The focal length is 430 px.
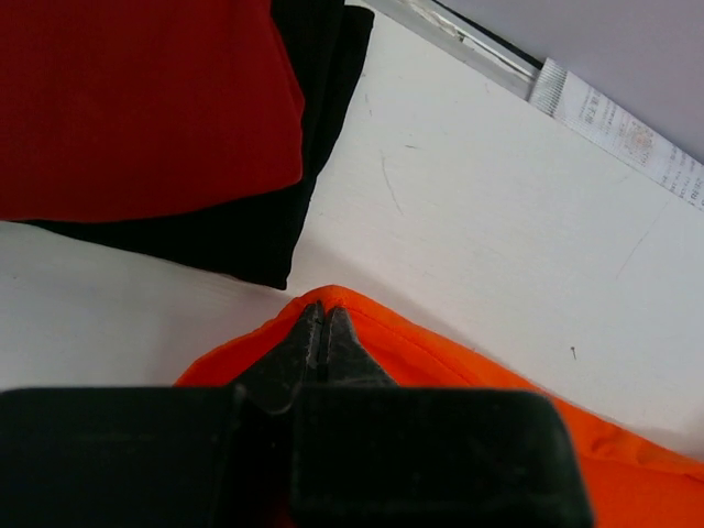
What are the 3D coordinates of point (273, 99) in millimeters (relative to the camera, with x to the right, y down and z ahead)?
(-32, -77, 197)

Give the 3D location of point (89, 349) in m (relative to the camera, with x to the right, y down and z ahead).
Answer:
(-0.133, 0.042, 0.224)

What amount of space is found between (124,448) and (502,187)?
325 millimetres

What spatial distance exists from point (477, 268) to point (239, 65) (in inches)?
8.00

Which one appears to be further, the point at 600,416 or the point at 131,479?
the point at 600,416

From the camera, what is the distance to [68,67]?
16.9cm

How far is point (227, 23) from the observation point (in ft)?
0.618

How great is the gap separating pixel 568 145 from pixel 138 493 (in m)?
0.385

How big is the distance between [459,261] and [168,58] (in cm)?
21.3

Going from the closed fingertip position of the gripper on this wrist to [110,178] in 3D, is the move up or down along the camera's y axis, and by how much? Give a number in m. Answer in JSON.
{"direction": "up", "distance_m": 0.054}

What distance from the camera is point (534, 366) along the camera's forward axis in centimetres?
31.2

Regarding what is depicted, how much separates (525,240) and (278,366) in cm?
27.6

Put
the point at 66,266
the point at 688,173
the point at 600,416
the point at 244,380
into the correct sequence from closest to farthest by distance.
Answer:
the point at 244,380, the point at 66,266, the point at 600,416, the point at 688,173

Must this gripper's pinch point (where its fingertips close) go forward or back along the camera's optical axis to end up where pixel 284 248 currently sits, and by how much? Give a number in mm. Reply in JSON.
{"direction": "forward", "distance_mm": 80}

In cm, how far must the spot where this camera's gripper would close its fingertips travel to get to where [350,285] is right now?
12.5

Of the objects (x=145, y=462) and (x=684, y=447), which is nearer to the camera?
(x=145, y=462)

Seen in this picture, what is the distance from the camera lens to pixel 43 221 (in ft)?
0.692

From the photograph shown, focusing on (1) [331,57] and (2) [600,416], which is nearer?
(1) [331,57]

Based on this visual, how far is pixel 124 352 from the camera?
0.229 meters

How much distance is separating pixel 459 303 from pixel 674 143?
28.4 centimetres

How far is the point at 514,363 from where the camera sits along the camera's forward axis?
1.007ft

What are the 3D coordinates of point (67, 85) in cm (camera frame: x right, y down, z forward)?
(-10.9, -7.2, 16.9)

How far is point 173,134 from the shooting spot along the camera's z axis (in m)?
0.182

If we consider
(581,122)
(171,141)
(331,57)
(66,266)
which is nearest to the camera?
(171,141)

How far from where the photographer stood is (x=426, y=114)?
304mm

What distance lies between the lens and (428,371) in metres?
0.241

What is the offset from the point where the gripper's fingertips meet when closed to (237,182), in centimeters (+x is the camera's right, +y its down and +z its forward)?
(-4.4, -5.7, 5.2)
